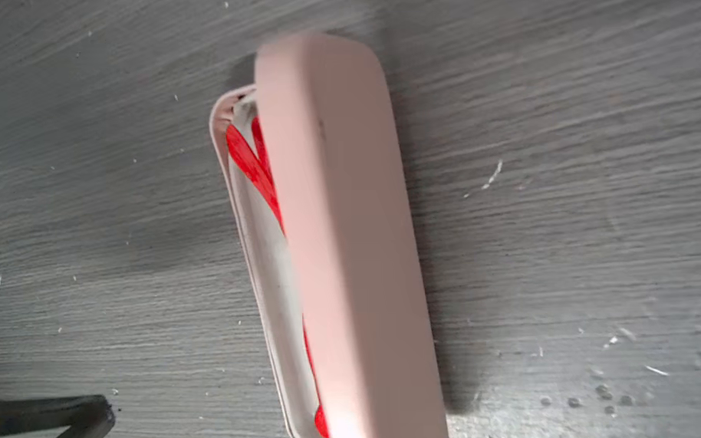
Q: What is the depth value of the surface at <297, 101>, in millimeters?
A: 149 mm
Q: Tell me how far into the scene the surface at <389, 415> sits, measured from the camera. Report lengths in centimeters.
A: 17.3 cm
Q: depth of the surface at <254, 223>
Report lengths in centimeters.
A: 24.7 cm
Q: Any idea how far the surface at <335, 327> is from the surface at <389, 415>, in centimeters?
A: 3.9 cm
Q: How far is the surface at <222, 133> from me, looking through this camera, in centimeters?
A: 23.9 cm
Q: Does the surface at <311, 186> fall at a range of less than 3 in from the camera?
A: No
